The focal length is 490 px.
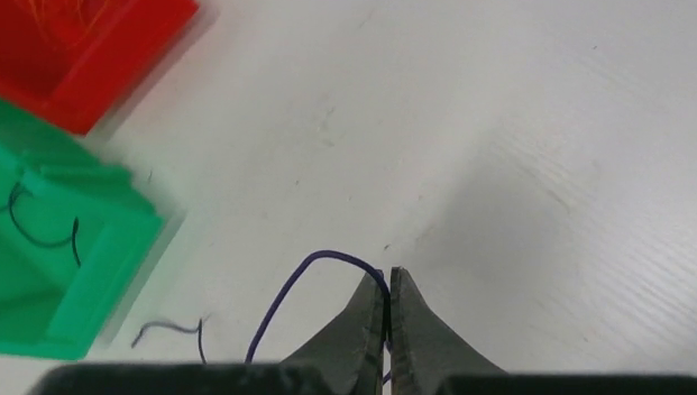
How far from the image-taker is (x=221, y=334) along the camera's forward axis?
339 millimetres

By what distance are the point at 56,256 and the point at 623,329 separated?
1.289 ft

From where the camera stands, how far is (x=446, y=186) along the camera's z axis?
289 millimetres

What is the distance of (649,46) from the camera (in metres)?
0.252

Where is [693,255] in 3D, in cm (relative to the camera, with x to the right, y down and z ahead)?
(18.8, 3.1, 24.6)

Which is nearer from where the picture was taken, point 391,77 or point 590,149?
point 590,149

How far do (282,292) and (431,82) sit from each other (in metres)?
0.165

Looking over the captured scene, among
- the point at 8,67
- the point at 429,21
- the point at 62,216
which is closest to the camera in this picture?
the point at 429,21

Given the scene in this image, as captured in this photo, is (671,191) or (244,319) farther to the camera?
(244,319)

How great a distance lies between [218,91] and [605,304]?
278 millimetres

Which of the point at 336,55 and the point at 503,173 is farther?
the point at 336,55

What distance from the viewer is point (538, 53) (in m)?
0.271

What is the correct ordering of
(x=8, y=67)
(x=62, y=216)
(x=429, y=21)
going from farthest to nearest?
(x=62, y=216) > (x=8, y=67) > (x=429, y=21)

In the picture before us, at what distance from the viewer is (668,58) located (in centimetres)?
24.9

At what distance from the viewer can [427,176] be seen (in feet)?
0.958

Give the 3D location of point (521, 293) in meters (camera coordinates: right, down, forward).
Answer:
(0.102, 0.057, 0.275)

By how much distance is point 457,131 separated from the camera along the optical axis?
286 millimetres

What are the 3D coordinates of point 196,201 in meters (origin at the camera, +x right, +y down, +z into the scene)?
(-0.103, 0.003, 0.343)

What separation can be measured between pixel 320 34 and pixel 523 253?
184 mm

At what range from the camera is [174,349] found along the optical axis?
1.154 ft

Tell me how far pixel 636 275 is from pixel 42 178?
33.4 cm

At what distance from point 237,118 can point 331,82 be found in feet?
0.228

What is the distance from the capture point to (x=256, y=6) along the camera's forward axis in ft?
1.071
